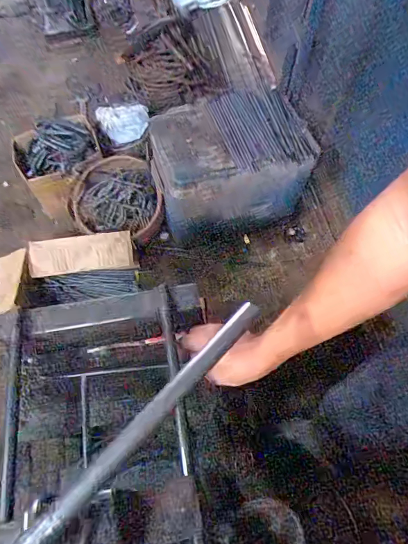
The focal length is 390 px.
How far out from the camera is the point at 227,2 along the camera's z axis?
6.640 feet

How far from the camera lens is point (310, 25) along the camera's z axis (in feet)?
3.788

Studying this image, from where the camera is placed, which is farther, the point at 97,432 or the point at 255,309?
the point at 97,432

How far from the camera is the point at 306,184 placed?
1339 millimetres

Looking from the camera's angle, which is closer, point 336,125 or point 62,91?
point 336,125

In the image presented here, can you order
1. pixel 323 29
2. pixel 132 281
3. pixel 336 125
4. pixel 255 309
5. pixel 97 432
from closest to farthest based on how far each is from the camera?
pixel 255 309 → pixel 97 432 → pixel 323 29 → pixel 336 125 → pixel 132 281

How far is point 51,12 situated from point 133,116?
50.13 inches

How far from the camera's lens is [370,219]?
1.140 ft

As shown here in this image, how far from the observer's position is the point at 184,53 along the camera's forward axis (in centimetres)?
181.3

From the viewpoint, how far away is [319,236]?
4.901ft

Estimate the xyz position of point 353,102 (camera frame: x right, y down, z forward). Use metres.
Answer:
(0.460, -0.522, 1.199)

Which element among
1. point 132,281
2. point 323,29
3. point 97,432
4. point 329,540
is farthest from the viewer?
point 132,281

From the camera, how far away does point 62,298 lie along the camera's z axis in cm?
129.3

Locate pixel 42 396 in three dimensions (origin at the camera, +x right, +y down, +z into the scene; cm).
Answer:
(-22.7, 17.5, 54.7)

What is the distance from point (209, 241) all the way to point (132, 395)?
88.4 cm

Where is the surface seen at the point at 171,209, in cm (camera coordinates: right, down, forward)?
(-10.7, -20.1, 126.4)

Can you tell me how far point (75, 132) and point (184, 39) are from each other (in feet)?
2.508

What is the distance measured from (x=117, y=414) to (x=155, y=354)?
9.6cm

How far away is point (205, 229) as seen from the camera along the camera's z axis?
1.328 meters

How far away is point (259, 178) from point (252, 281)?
415 mm

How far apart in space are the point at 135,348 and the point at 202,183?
2.235ft

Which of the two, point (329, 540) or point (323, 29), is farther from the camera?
point (323, 29)

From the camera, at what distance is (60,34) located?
2078 millimetres
